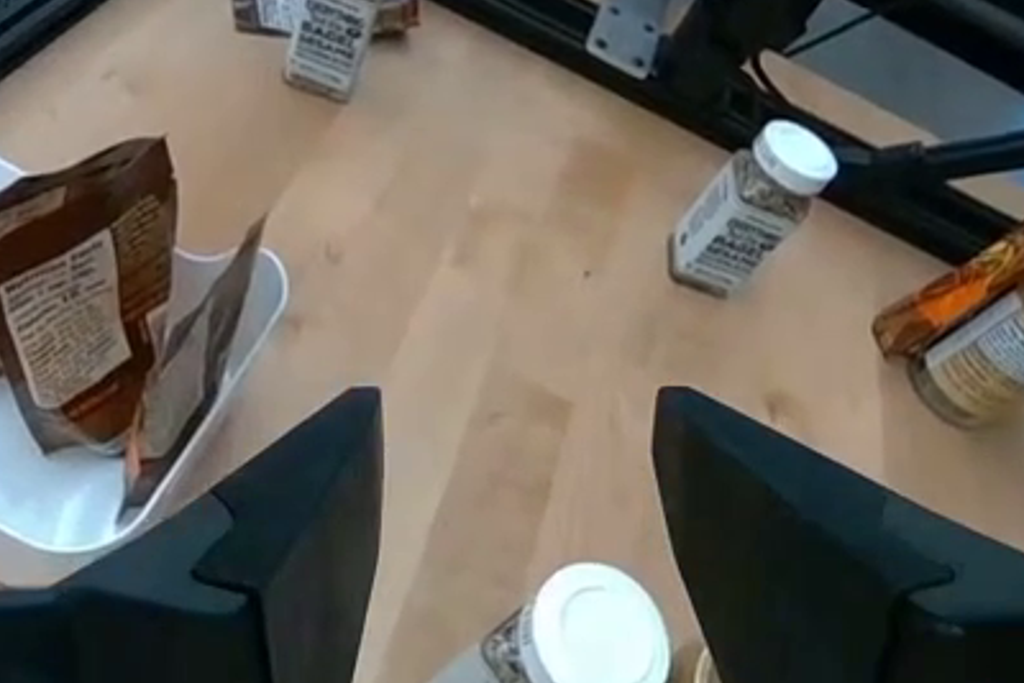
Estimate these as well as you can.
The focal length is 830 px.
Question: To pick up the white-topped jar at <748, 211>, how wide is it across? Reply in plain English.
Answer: Best guess: 53 millimeters.

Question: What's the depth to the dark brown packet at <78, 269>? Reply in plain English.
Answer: The camera is 266 millimeters from the dark brown packet at <78, 269>.

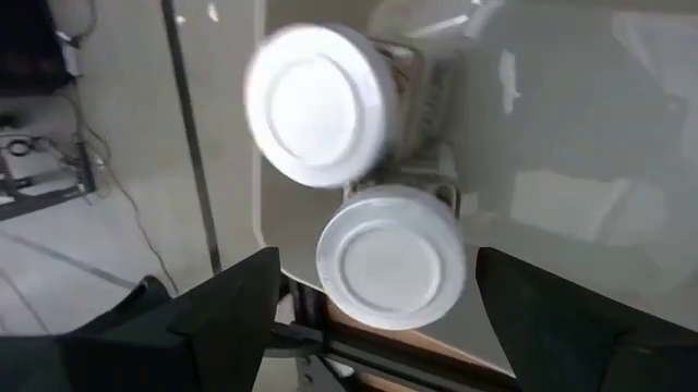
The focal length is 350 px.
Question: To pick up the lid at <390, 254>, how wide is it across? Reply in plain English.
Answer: Best guess: 39 millimeters.

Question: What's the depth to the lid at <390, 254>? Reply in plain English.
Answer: The camera is 92 millimeters from the lid at <390, 254>.

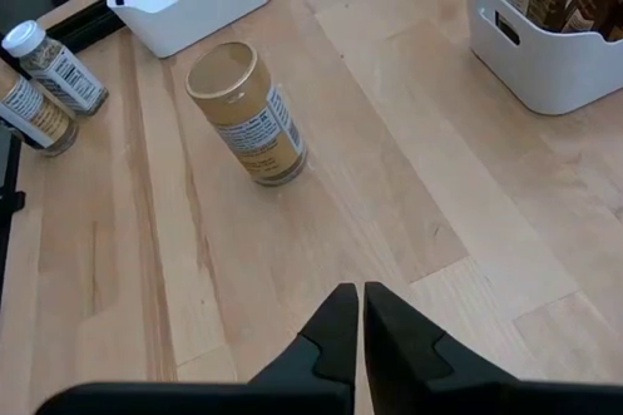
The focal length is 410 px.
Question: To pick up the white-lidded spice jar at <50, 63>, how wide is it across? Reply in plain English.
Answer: Best guess: 51 millimeters.

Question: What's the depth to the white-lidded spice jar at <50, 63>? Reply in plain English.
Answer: The camera is 458 millimeters from the white-lidded spice jar at <50, 63>.

